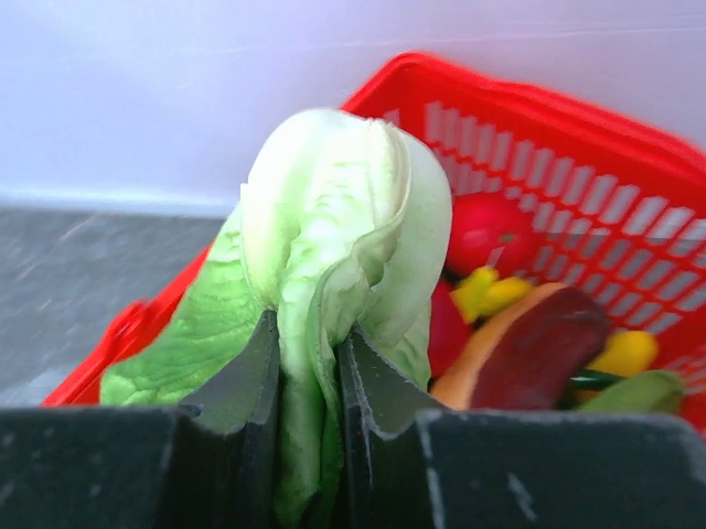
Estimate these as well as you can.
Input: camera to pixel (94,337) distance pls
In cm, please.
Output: 57.6 cm
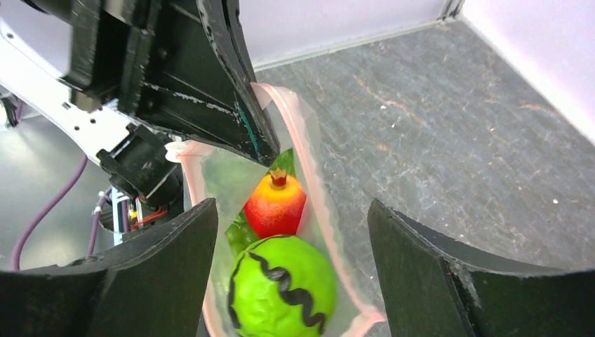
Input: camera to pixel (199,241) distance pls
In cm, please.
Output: 11.9 cm
